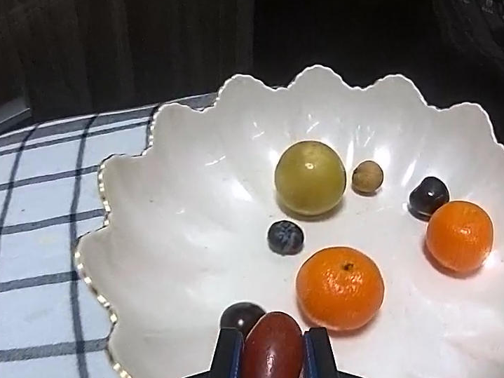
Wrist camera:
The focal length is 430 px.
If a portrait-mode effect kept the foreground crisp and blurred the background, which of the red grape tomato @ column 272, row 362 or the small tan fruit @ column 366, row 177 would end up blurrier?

the small tan fruit

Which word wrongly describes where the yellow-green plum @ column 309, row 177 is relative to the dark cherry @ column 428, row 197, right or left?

right

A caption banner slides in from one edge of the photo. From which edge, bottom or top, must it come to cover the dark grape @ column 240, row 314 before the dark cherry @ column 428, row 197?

bottom

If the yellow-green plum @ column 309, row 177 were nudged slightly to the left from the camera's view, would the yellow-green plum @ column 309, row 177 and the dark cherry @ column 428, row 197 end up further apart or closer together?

further apart

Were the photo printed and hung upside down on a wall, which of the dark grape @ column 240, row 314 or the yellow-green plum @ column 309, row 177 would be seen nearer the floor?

the yellow-green plum

